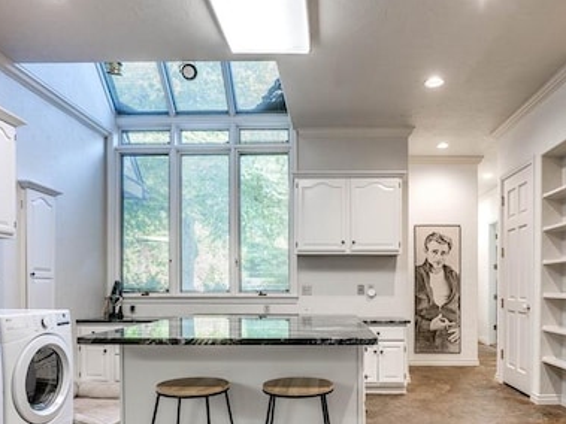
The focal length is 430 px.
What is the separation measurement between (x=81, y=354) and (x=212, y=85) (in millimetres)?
3444

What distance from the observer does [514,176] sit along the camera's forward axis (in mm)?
4450

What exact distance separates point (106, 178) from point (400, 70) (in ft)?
12.6

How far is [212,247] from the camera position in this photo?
18.2ft

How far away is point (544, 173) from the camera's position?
386 centimetres

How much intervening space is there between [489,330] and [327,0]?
7100 mm

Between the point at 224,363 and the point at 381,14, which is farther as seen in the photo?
the point at 381,14

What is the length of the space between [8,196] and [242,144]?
2.86m

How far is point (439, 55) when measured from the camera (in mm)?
3334

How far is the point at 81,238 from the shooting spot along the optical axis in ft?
16.4

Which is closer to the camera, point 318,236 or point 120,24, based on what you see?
point 120,24

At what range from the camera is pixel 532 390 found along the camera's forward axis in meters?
3.73

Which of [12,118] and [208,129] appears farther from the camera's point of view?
[208,129]

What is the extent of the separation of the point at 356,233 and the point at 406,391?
1785mm

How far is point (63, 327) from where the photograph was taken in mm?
3145

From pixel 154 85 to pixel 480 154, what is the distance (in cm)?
438

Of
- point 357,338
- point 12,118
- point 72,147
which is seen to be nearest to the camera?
point 357,338

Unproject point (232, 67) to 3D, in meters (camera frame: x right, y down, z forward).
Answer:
(-0.57, -1.69, 5.46)

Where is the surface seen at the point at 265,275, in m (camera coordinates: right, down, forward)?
(-0.20, 0.82, 5.38)

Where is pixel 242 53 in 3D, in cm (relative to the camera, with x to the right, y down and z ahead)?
(-27, -115, 336)

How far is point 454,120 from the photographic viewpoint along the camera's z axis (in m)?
4.69

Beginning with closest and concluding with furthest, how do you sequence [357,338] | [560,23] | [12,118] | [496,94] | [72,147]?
[357,338]
[560,23]
[12,118]
[496,94]
[72,147]

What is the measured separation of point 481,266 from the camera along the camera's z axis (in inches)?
324
